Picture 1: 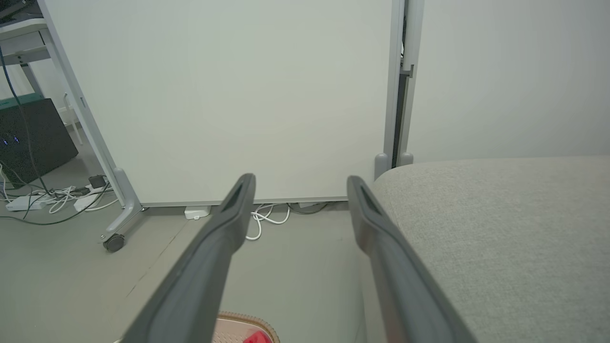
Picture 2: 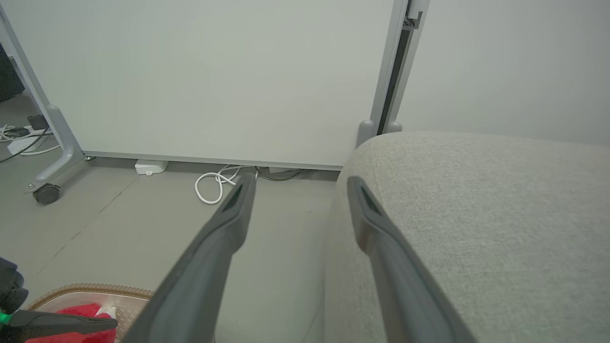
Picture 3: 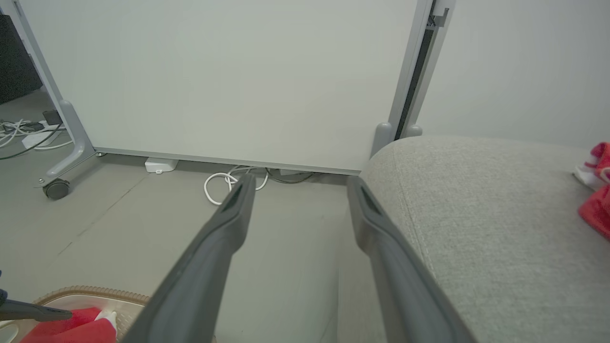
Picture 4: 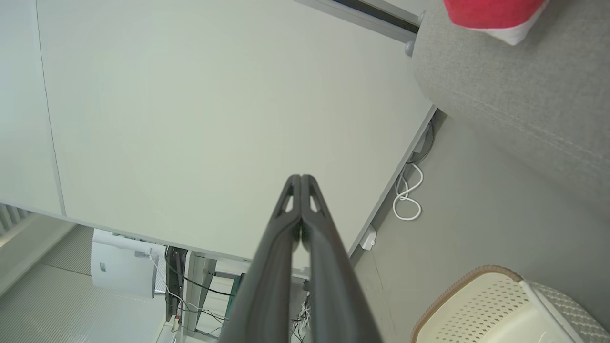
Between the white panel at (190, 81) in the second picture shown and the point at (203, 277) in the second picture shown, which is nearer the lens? The point at (203, 277) in the second picture shown.
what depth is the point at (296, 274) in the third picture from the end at 53.0 cm.
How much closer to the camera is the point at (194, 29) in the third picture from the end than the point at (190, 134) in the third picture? 16.1 cm.
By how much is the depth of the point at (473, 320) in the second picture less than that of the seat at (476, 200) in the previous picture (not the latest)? 6.4 cm.
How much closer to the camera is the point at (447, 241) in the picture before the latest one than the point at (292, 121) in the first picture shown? 53.8 cm.
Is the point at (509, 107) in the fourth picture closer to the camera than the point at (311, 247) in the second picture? Yes.
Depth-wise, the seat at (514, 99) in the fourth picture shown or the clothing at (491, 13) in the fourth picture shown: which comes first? The clothing.
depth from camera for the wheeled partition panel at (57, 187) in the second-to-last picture 66.7 cm.
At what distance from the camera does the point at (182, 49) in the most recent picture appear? 62.6 cm.
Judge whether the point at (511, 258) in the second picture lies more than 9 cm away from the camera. Yes.
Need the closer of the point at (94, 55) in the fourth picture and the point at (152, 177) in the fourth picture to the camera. The point at (94, 55) in the fourth picture.
